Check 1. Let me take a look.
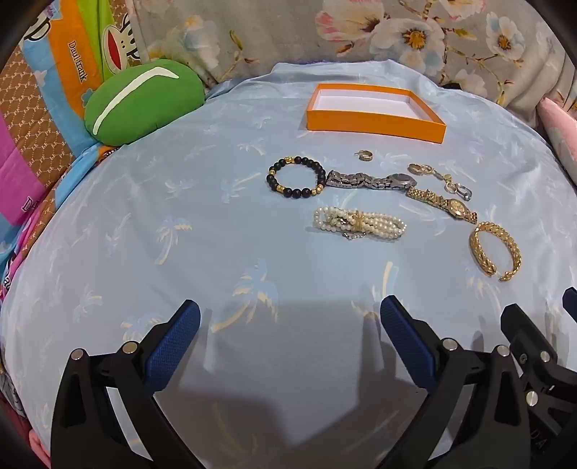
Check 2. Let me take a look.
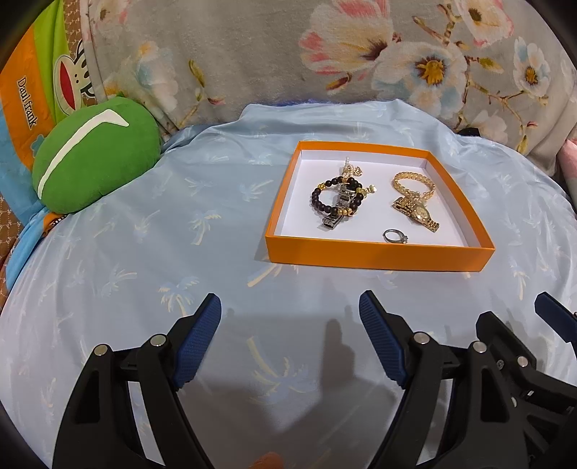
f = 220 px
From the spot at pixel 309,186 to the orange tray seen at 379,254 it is 0.143 meters.
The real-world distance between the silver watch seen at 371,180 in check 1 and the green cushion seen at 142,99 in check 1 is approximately 0.573 meters.
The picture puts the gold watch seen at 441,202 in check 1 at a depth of 0.167 meters.
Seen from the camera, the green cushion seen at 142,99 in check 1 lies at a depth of 0.394 meters.
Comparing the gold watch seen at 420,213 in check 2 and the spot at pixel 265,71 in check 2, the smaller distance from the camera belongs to the gold watch seen at 420,213 in check 2.
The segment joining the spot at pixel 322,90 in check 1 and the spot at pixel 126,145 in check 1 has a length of 0.493 meters.
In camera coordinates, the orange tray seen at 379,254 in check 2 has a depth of 0.160 meters.
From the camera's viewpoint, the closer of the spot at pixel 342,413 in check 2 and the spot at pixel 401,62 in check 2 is the spot at pixel 342,413 in check 2.
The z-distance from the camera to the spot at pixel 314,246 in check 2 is 0.166 meters.
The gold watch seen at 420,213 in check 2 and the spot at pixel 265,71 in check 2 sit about 0.380 meters from each other.
